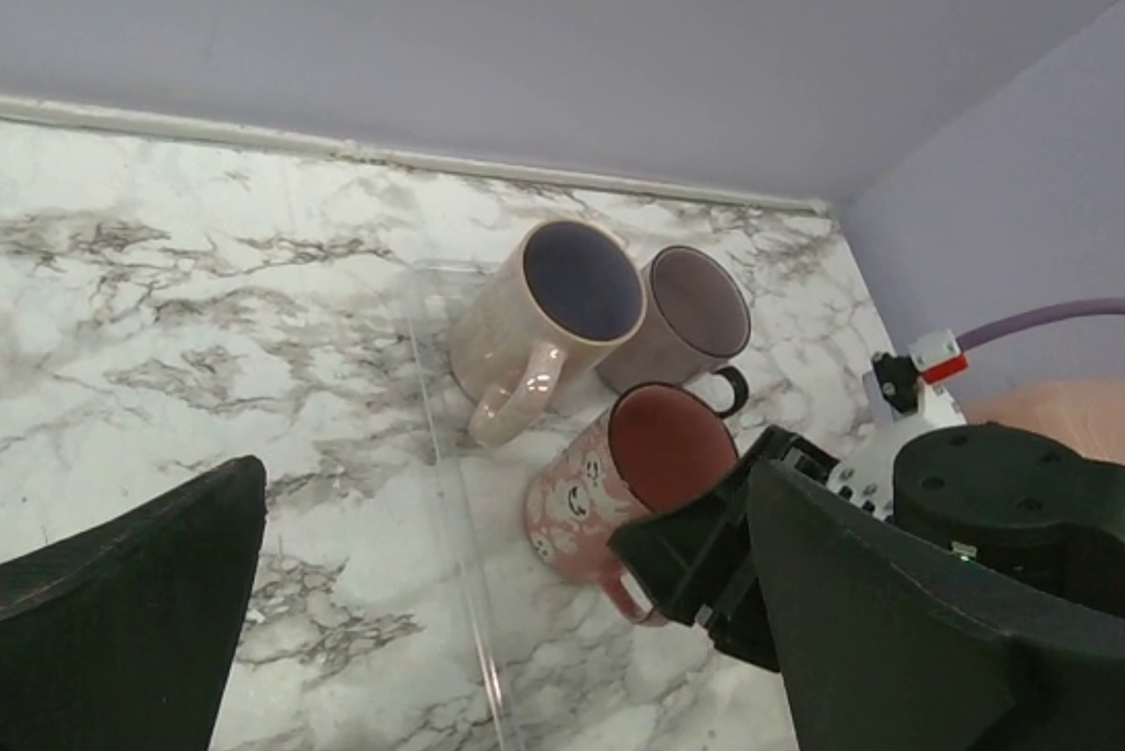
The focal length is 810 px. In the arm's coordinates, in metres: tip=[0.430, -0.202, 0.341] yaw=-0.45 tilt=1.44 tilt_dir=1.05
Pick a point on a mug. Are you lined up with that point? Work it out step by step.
Mug: pixel (551, 329)
Spot straight below the gripper: (210, 722)
Offset right in the image: about 0.122 m
Offset up in the image: about 0.198 m
Image right, in the arm's axes = (cos(yaw), sin(yaw)) = (cos(-0.45), sin(-0.45)) = (0.900, -0.435)
Image up, in the arm's axes = (-sin(yaw), cos(yaw)) = (0.435, 0.900)
Move = offset right * image right + offset up * image up = 0.122 * (0.900, -0.435) + 0.198 * (0.435, 0.900) = (0.196, 0.125) m
Target = tip + move = (0.430, -0.202) + (0.196, 0.125) = (0.626, -0.077) m
Distance to move = sqrt(0.196^2 + 0.125^2) = 0.232 m
Lined up (within 0.02 m)? 0.232 >= 0.02, so no
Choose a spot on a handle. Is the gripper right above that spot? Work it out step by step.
Handle: pixel (505, 412)
Spot straight below the gripper: (210, 722)
Offset right in the image: about 0.115 m
Offset up in the image: about 0.163 m
Image right, in the arm's axes = (cos(yaw), sin(yaw)) = (cos(-0.45), sin(-0.45)) = (0.900, -0.435)
Image up, in the arm's axes = (-sin(yaw), cos(yaw)) = (0.435, 0.900)
Move = offset right * image right + offset up * image up = 0.115 * (0.900, -0.435) + 0.163 * (0.435, 0.900) = (0.174, 0.097) m
Target = tip + move = (0.430, -0.202) + (0.174, 0.097) = (0.604, -0.105) m
Distance to move = sqrt(0.174^2 + 0.097^2) = 0.199 m
Lined up (within 0.02 m)? 0.199 >= 0.02, so no
